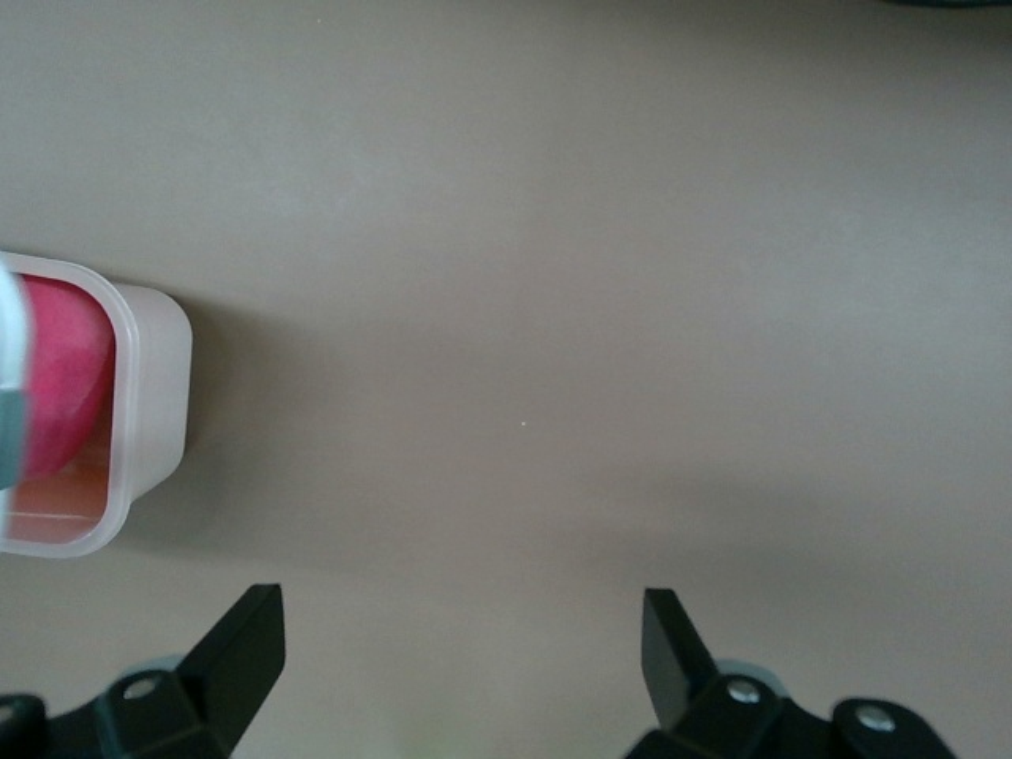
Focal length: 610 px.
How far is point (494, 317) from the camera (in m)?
0.596
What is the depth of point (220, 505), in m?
0.632
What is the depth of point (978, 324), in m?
0.587
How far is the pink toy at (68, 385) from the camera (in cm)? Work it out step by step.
Actual size ≈ 14.6 cm
Edges: (67, 283), (69, 462)
Size in the image = √((69 - 67)² + (462 - 283)²) = 179 px
Distance = focal length × actual size / size in the image = 610 × 14.6 / 179 = 49.8 cm
